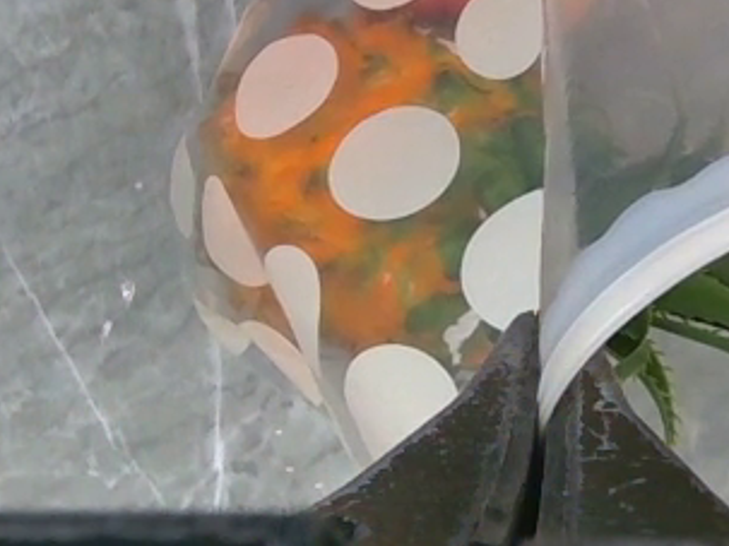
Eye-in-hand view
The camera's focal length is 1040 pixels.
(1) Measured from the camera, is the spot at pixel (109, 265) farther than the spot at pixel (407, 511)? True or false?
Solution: True.
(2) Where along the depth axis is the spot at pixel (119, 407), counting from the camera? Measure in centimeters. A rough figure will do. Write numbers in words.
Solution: Thirty-five centimetres.
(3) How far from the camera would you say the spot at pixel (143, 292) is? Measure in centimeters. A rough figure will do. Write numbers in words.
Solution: Thirty-five centimetres.
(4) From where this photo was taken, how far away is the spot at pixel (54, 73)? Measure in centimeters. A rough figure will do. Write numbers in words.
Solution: Thirty-five centimetres.
